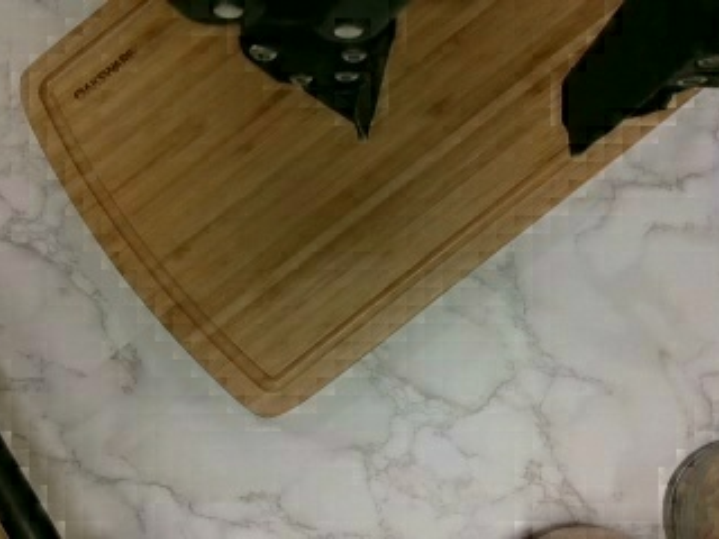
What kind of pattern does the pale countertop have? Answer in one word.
Marble
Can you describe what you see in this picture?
A wooden cutting board with a groove around its edge lies on a white marble-patterned surface, with black gripper fingers above it and parts of other objects at the bottom edges.
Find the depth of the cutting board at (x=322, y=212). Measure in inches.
17.6 inches.
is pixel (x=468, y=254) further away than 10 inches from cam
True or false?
True.
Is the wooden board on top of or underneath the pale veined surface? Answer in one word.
On
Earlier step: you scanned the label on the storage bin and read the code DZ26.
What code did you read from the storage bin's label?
The code was DZ26.
